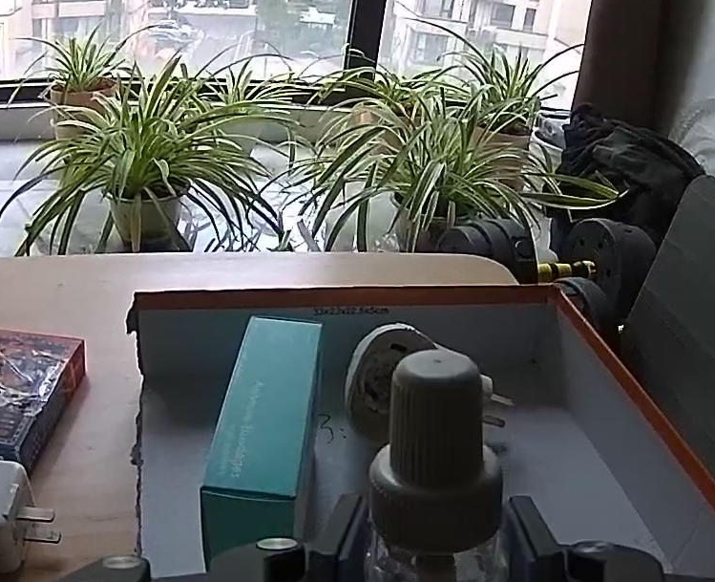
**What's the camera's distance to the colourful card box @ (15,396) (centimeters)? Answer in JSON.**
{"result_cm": 30.6}

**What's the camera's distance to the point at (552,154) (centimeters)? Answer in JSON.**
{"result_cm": 149.7}

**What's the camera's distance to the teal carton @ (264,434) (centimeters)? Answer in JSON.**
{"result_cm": 22.6}

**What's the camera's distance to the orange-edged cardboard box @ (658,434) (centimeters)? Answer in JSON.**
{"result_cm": 29.1}

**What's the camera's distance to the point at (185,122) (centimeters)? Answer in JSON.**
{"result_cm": 124.5}

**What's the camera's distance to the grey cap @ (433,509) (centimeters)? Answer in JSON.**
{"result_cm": 12.6}

